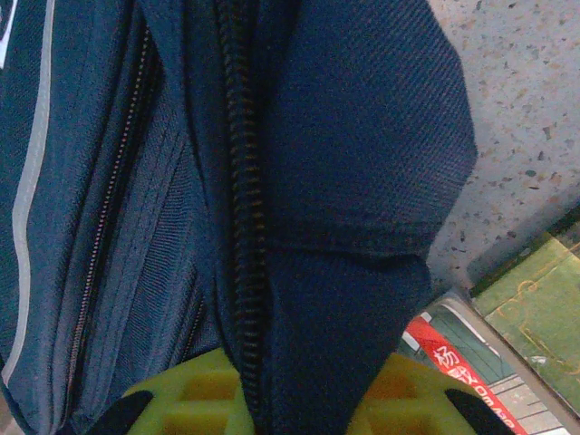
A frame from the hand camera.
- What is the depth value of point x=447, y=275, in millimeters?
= 155
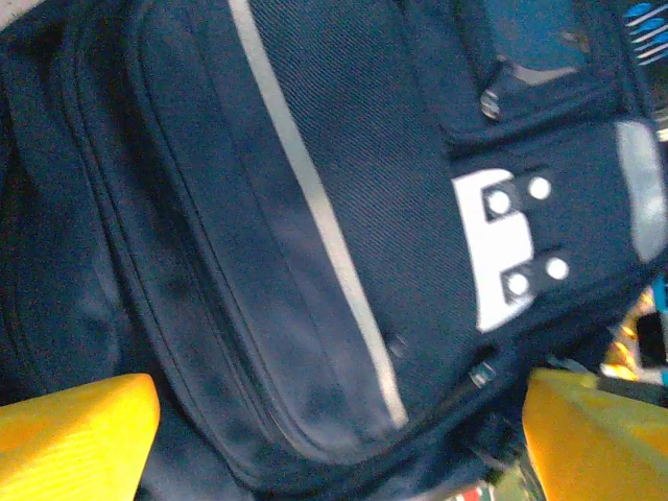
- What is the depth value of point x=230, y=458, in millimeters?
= 156
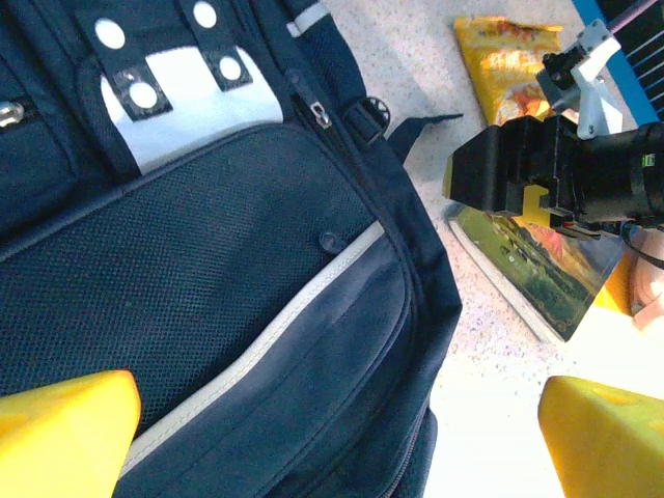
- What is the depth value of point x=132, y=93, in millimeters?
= 218
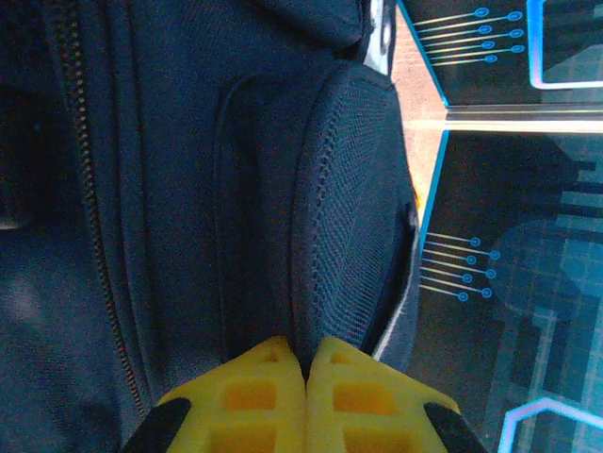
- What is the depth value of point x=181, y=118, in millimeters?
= 89
